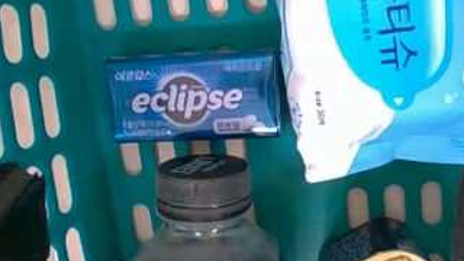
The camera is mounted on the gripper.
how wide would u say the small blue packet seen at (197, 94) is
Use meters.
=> Approx. 0.037 meters
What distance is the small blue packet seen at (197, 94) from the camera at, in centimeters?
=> Approx. 24.6 centimeters
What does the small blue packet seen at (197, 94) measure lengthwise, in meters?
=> Approx. 0.075 meters
